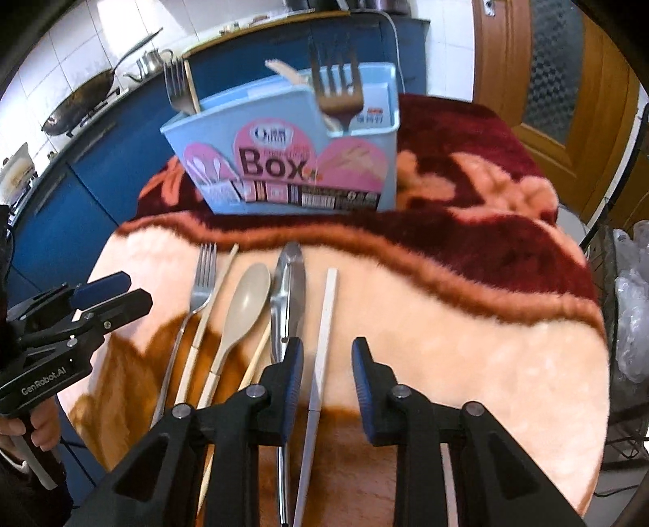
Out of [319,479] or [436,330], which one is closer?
[319,479]

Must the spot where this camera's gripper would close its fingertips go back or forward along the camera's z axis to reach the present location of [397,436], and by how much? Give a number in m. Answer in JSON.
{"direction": "back", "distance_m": 0.063}

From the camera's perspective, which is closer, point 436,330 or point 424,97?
point 436,330

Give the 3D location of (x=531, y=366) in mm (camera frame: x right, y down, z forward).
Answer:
(125, 52, 106)

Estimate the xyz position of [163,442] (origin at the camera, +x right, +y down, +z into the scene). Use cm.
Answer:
(-4.8, 4.7, 5.0)

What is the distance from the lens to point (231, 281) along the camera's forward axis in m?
0.180

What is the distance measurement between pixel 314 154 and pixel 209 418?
161 mm

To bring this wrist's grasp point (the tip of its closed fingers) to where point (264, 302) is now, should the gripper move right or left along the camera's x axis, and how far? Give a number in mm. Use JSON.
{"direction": "left", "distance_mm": 40}

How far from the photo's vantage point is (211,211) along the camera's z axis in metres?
0.240

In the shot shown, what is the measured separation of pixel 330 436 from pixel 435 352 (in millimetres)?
74

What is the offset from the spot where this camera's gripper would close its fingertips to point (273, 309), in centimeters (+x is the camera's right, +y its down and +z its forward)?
(-3.3, -1.9, 2.5)

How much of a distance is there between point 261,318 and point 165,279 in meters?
0.115

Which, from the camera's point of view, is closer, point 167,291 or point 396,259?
point 396,259

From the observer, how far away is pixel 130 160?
466 mm

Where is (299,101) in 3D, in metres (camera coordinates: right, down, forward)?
(-0.015, -0.107, 0.118)

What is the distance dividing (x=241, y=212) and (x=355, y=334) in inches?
6.20

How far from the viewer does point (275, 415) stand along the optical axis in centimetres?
6.9

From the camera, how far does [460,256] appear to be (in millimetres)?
153

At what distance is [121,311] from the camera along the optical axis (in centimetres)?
11.5

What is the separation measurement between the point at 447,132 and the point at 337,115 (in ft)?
0.696

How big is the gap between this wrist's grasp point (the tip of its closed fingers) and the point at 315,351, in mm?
15

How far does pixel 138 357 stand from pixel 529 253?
1.073 ft

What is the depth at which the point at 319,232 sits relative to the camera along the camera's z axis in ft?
0.617

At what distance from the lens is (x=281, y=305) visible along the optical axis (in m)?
0.155

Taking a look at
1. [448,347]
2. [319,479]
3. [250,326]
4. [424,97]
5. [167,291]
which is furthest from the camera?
[424,97]

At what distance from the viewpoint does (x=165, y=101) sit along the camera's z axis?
42.9 cm

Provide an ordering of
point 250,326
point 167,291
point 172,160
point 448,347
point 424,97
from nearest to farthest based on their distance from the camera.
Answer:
point 448,347, point 250,326, point 167,291, point 424,97, point 172,160
